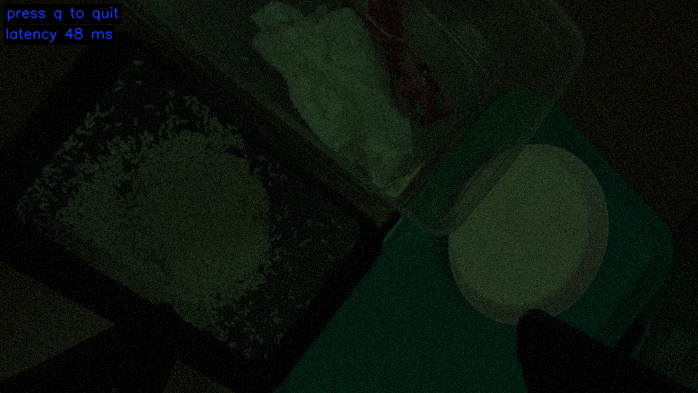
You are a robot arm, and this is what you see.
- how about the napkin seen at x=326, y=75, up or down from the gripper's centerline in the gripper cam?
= up
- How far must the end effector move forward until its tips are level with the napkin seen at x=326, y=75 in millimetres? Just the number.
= 234
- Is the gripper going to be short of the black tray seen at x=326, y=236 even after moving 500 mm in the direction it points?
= No
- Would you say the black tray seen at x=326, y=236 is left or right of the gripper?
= left
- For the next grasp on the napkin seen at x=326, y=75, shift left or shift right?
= left
